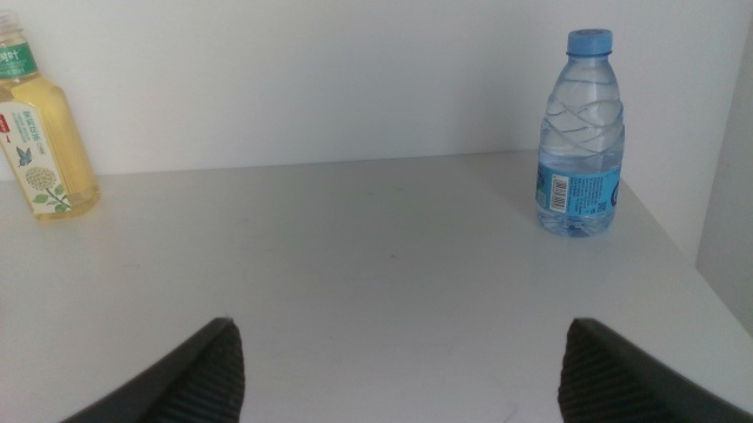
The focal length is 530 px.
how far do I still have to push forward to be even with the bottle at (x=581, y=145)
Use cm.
30.3 centimeters
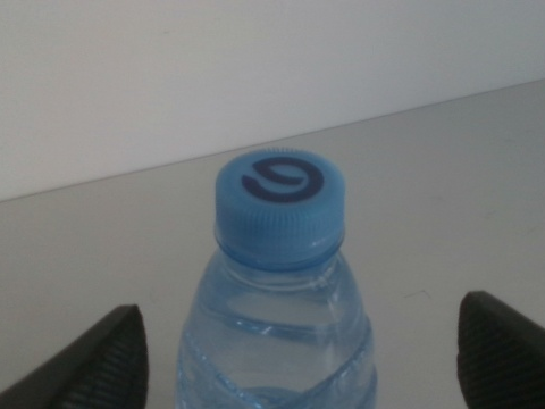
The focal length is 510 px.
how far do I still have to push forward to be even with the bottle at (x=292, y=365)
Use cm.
12.0 centimeters
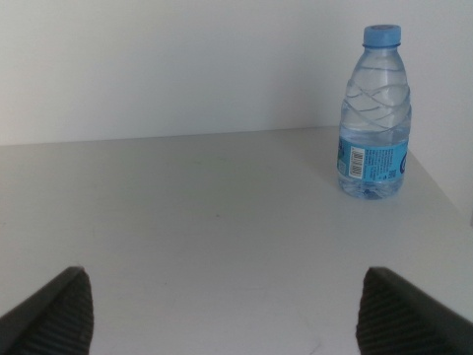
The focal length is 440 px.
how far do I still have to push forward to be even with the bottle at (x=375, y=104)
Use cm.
30.4 centimeters
